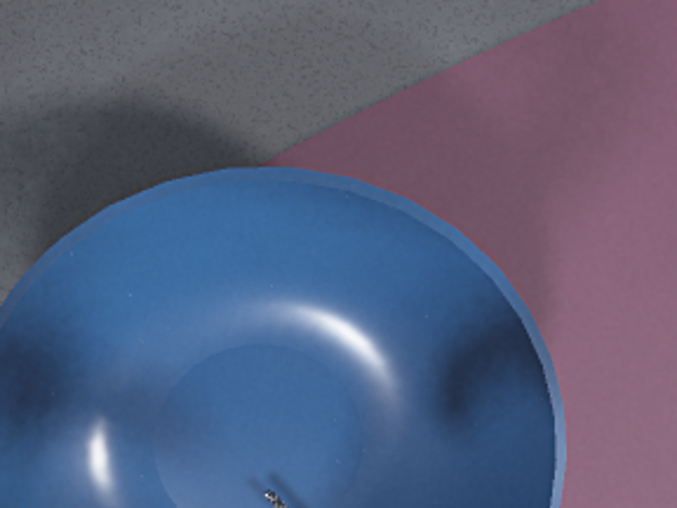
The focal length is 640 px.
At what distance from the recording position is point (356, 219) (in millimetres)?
153

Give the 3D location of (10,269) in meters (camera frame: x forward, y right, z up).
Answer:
(0.171, -0.096, -0.002)

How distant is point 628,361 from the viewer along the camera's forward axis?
0.21m

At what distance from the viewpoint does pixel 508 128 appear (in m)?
0.20

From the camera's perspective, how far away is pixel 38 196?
172mm

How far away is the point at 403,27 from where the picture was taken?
18.9cm

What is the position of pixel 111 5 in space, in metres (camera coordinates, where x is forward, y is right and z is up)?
(0.174, -0.064, 0.076)

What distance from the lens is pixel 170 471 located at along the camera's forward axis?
0.580 feet

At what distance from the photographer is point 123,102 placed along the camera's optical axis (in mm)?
176

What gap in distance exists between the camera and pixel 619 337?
0.672 ft

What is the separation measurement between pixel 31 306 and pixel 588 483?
188 mm
